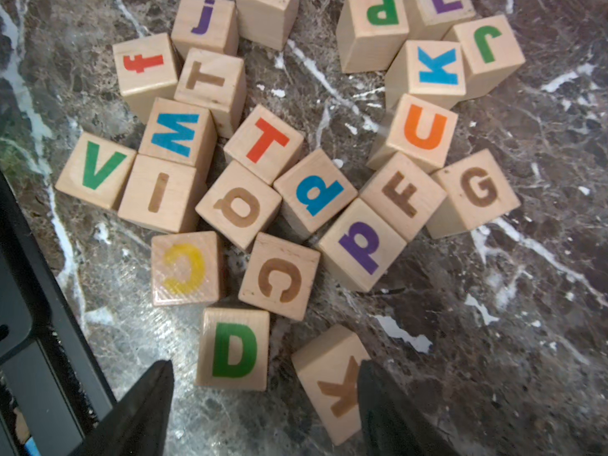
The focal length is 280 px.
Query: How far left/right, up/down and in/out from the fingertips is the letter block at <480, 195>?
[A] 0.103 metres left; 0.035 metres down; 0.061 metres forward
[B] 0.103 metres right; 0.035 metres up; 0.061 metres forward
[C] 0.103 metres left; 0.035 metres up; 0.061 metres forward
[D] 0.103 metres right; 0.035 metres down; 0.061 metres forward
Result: B
